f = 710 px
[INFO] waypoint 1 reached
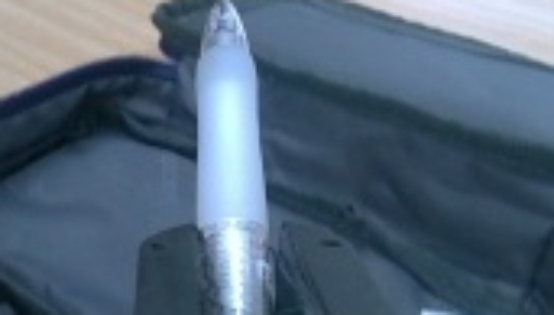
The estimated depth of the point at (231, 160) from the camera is 11 centimeters.
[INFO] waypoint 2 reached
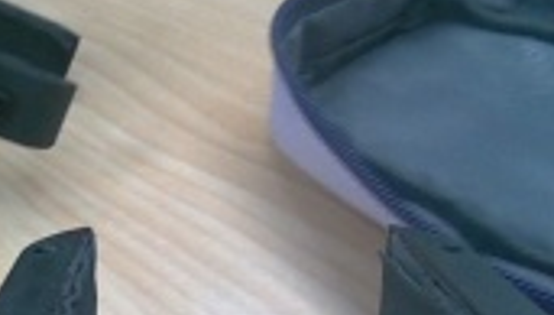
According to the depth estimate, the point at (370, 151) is 21 centimeters from the camera.
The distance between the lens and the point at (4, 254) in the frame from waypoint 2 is 21 centimeters.
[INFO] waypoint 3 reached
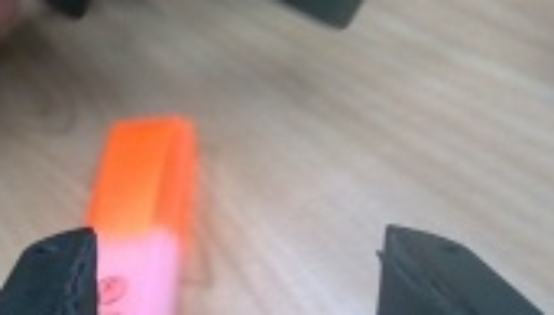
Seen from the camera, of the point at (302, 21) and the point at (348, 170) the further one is the point at (302, 21).
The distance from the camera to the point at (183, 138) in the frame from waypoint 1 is 28 centimeters.
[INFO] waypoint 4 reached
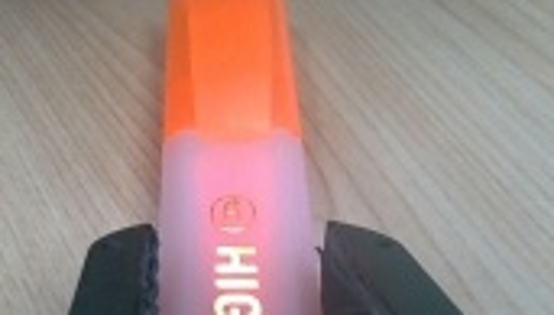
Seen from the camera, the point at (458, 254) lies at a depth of 12 centimeters.
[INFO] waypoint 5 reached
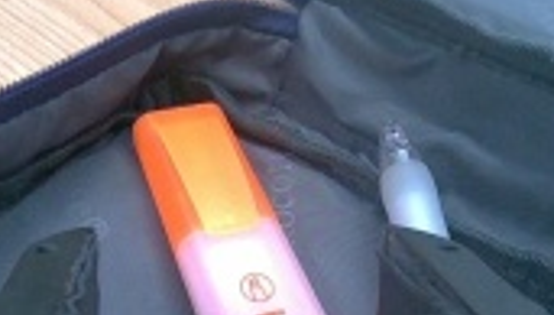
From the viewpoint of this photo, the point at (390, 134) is 17 centimeters away.
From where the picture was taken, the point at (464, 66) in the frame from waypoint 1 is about 29 centimeters away.
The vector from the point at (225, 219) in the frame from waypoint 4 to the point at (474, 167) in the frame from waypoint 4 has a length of 6 centimeters.
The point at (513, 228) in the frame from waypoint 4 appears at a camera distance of 13 centimeters.
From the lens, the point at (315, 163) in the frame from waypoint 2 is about 20 centimeters away.
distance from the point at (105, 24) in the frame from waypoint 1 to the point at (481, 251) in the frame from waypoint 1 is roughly 23 centimeters
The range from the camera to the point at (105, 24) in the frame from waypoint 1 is 37 centimeters.
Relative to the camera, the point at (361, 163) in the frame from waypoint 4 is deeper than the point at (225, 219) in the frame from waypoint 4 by 4 centimeters.
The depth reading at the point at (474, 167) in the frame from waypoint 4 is 14 centimeters.
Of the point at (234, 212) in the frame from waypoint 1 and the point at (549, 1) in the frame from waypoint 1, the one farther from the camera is the point at (549, 1) in the frame from waypoint 1.
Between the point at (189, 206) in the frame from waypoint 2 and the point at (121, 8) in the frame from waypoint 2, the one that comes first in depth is the point at (189, 206) in the frame from waypoint 2.
